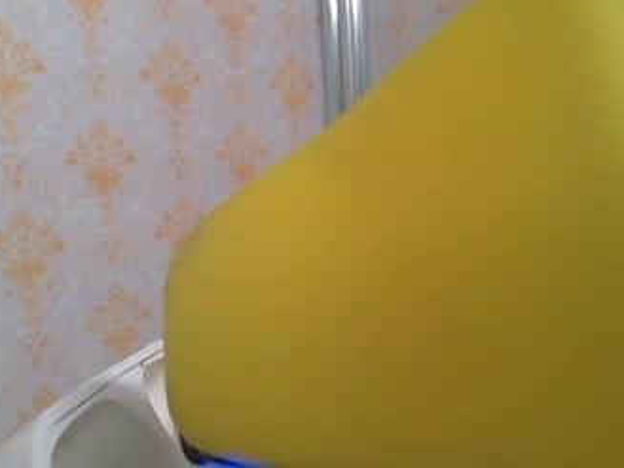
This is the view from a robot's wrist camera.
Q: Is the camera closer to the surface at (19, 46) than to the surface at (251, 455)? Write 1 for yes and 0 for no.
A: 0
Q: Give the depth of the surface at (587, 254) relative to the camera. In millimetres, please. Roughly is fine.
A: 33 millimetres
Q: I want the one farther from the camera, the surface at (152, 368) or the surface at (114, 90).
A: the surface at (114, 90)
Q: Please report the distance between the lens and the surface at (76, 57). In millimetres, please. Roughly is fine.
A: 536 millimetres
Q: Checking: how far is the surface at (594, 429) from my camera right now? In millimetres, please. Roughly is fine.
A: 31 millimetres
